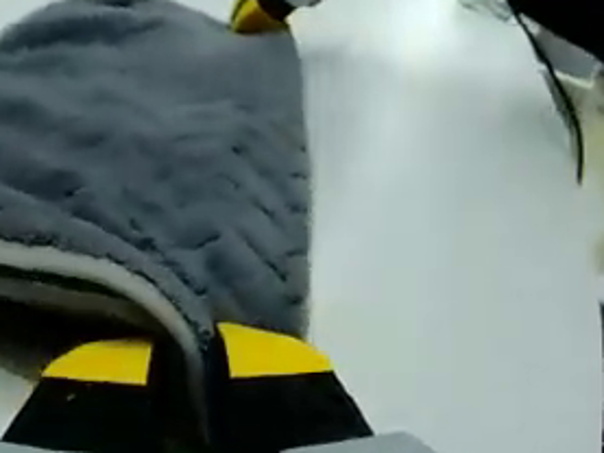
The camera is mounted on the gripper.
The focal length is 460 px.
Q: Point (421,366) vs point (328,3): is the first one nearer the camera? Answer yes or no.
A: yes
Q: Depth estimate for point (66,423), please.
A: 7.2 centimetres or so.
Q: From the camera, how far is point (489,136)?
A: That's 30.6 centimetres.
